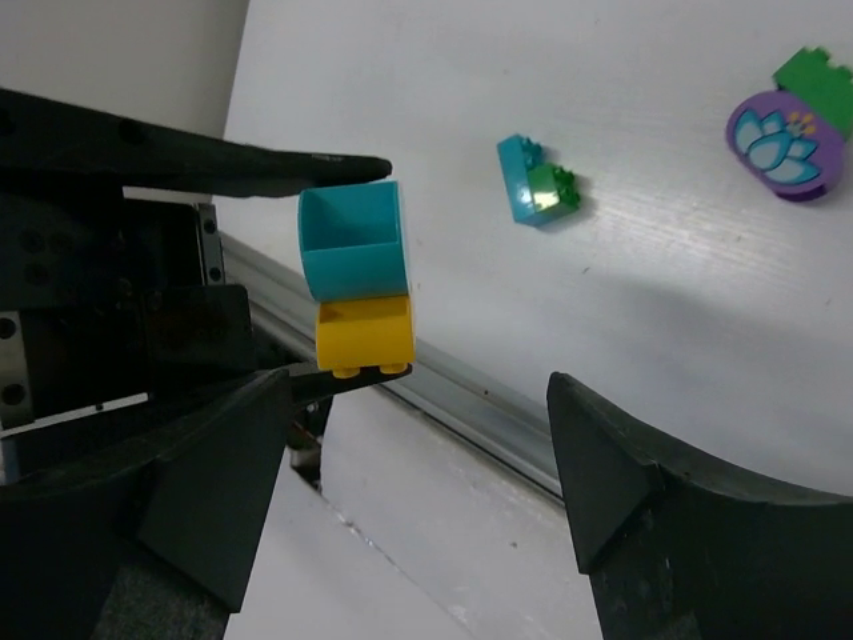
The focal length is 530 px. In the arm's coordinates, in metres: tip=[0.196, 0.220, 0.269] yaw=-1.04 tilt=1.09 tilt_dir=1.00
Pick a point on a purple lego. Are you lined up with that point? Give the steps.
Purple lego: pixel (792, 150)
Spot straight below the gripper: (682, 358)
Gap right in the image ~ 0.067 m
Gap up in the image ~ 0.112 m
Image right, in the arm's axes = (cos(yaw), sin(yaw)) = (cos(-1.04), sin(-1.04)) = (0.506, -0.862)
Image up, in the arm's axes = (-sin(yaw), cos(yaw)) = (0.862, 0.506)
Move = gap right * image right + gap up * image up = 0.067 * (0.506, -0.862) + 0.112 * (0.862, 0.506) = (0.130, -0.001) m
New position = tip + move = (0.196, 0.220) + (0.130, -0.001) = (0.326, 0.219) m
Length of the move = sqrt(0.130**2 + (-0.001)**2) = 0.130 m
Lined up (within 0.02 m)? 0.130 >= 0.02, so no
